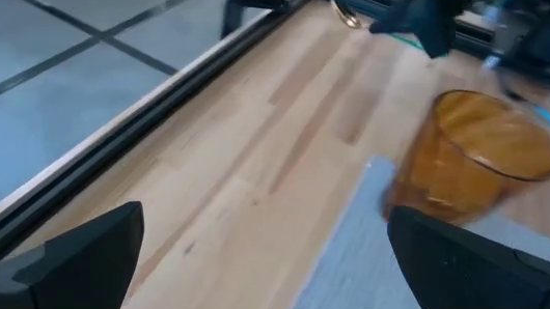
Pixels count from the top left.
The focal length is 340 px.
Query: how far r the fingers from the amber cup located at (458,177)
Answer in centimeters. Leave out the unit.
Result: 18.9
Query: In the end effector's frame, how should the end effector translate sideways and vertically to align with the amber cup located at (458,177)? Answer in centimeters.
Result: right by 14.1, down by 3.4
